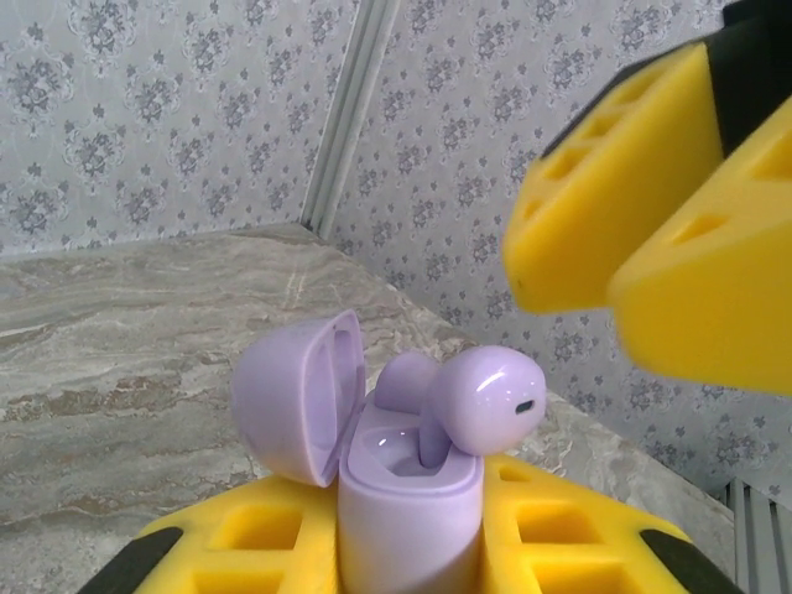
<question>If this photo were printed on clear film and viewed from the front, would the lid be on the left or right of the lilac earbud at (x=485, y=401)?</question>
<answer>left</answer>
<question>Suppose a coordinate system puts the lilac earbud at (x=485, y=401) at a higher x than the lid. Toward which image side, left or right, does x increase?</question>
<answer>right</answer>
